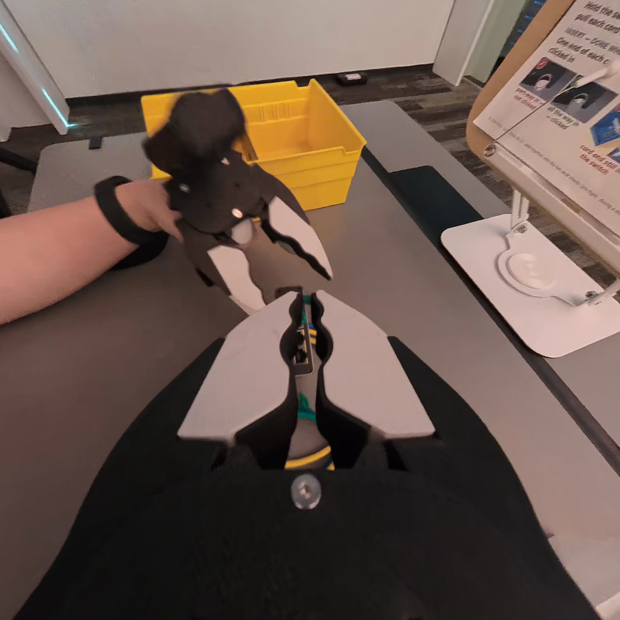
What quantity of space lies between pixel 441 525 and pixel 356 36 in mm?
3330

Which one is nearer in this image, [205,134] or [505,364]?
[205,134]

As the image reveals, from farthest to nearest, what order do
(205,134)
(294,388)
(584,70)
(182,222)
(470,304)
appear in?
(470,304), (584,70), (182,222), (205,134), (294,388)

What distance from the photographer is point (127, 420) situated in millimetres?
262

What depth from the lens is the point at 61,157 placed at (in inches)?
18.72

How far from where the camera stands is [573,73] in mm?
234

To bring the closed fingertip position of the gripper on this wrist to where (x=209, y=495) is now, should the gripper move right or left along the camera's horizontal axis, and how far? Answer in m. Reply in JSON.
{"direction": "left", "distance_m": 0.018}

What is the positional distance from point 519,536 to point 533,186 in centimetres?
31.5

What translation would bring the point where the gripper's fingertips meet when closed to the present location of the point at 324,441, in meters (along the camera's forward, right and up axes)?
(0.114, 0.015, -0.138)

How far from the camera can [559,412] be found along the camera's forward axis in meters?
0.282

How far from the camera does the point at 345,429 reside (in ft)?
0.226

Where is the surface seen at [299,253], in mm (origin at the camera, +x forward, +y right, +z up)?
(255, -11, 56)

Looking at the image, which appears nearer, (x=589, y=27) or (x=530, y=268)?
(x=589, y=27)

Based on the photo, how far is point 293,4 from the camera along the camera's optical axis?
1.987 metres

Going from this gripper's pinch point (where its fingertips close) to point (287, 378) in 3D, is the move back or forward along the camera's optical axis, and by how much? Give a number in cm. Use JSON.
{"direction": "back", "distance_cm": 6.6}

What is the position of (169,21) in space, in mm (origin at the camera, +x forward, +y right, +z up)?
(1836, -993, 2034)

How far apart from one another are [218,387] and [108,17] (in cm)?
288.6

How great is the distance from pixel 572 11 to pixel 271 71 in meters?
2.779

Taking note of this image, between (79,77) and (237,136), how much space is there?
287.8 centimetres

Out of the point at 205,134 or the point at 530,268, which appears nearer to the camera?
the point at 205,134

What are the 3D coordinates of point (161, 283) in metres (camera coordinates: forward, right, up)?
(0.346, -0.197, 0.035)

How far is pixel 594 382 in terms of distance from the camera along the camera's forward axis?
0.986 ft

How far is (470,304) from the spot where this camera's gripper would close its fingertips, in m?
0.297

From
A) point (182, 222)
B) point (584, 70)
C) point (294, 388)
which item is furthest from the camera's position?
point (584, 70)

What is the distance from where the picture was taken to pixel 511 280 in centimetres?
36.1

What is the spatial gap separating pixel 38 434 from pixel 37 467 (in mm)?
29

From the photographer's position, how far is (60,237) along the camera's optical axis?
26.5 centimetres
